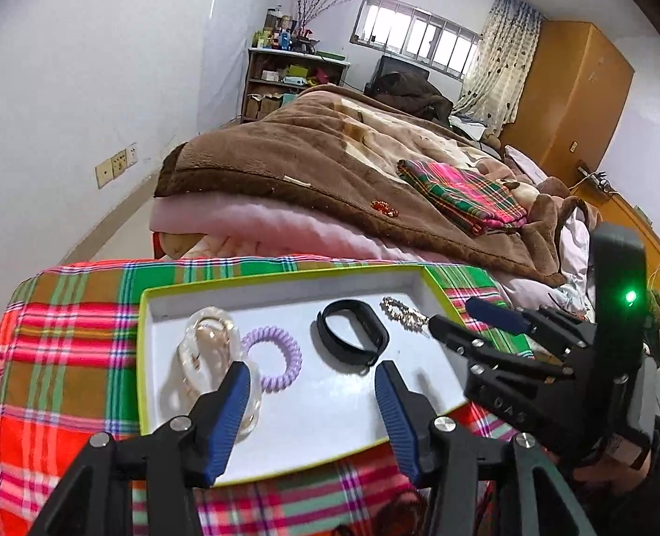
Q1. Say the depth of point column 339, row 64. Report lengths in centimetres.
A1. approximately 168.3 centimetres

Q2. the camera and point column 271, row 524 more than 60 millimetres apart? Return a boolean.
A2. true

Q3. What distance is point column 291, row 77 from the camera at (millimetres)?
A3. approximately 1814 millimetres

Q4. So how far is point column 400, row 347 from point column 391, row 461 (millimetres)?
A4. approximately 107 millimetres

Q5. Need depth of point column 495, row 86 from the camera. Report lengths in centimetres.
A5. approximately 182.2 centimetres

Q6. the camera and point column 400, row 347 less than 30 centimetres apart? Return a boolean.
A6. true

